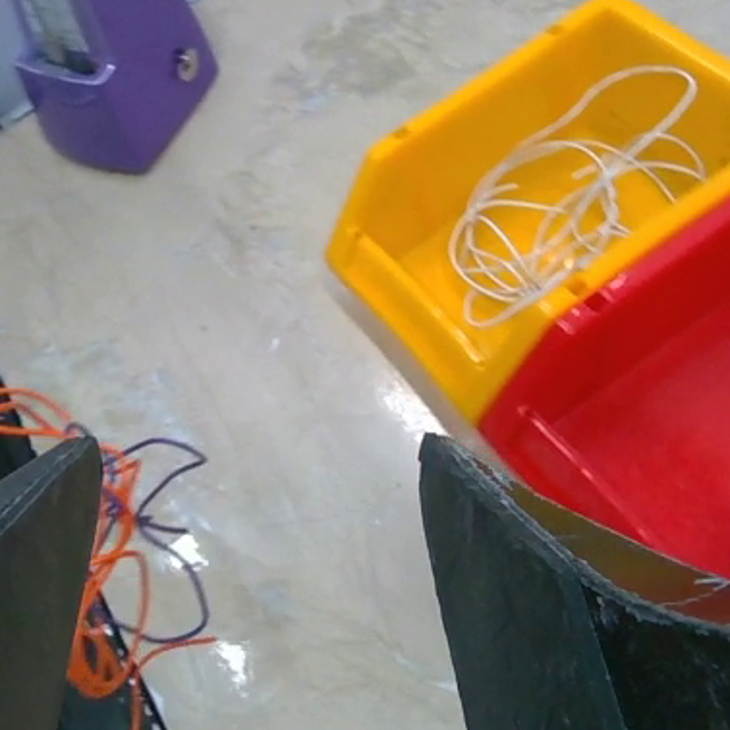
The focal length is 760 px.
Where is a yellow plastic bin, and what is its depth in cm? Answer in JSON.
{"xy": [416, 180], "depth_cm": 37.4}
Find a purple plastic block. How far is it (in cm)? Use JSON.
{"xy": [112, 118], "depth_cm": 45.9}
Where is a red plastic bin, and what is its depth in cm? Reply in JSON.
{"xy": [686, 408], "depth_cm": 33.4}
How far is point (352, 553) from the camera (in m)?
0.349
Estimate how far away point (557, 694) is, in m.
0.080
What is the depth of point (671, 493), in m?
0.320
